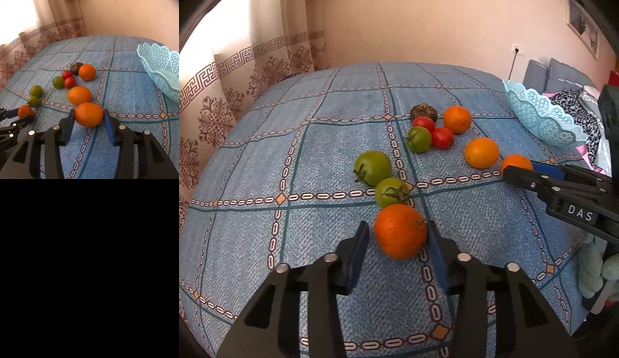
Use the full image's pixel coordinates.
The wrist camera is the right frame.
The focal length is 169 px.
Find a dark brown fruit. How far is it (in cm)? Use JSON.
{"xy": [423, 111], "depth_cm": 21.4}
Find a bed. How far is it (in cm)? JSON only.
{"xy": [344, 116], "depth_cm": 23.3}
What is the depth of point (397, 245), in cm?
9.8
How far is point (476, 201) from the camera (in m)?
0.150
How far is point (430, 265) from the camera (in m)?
0.114
